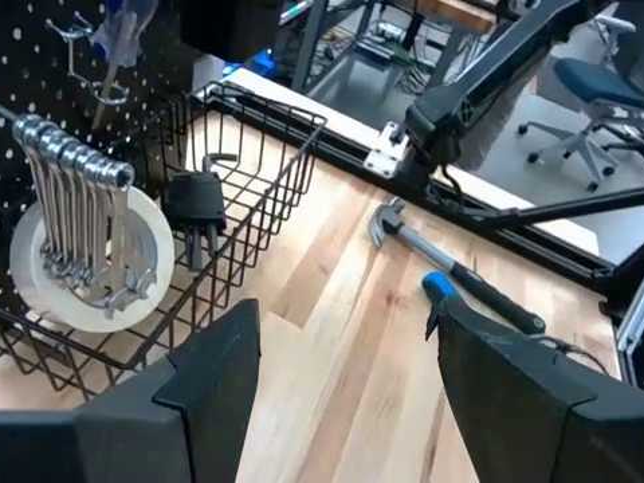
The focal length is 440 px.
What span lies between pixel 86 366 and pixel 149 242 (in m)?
0.134

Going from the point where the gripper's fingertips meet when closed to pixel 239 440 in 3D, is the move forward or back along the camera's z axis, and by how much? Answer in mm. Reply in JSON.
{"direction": "back", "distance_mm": 24}

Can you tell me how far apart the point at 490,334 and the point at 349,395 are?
1.284ft

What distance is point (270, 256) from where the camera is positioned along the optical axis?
552mm

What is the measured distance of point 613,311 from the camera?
666mm

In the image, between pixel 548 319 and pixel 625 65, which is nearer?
pixel 548 319

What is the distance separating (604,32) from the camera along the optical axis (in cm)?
296.7

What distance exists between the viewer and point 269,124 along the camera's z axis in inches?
29.39

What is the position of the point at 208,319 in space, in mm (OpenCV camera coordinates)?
(-122, 84, 462)

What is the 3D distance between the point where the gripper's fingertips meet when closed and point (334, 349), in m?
0.387

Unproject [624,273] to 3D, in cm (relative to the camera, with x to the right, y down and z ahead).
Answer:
(46.0, 4.8, 66.7)

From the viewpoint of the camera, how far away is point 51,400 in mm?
363

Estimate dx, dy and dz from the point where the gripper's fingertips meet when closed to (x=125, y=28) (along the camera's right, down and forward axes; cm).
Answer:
(-12.7, -14.9, 15.1)

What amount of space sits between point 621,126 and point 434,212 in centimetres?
346.9

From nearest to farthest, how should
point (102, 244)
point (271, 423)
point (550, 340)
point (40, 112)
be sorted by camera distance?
point (102, 244), point (40, 112), point (271, 423), point (550, 340)

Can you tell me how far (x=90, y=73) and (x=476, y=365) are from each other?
35.7cm

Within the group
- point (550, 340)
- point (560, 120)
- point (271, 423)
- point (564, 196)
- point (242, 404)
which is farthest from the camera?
point (560, 120)

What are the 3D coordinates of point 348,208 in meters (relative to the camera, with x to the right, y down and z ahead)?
(0.039, -0.050, 0.669)

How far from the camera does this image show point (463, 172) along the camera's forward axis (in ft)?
2.790

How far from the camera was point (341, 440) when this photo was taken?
41.4 cm

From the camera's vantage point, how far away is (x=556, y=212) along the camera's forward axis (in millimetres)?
651

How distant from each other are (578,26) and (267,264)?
0.522 metres

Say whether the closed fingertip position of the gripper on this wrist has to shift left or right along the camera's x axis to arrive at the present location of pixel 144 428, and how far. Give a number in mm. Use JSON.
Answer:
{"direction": "left", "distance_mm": 27}

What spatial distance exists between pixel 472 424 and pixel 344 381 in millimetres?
389

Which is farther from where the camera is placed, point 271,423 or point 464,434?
point 271,423

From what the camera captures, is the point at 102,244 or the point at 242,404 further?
the point at 102,244

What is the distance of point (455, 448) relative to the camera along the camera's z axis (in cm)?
44.1
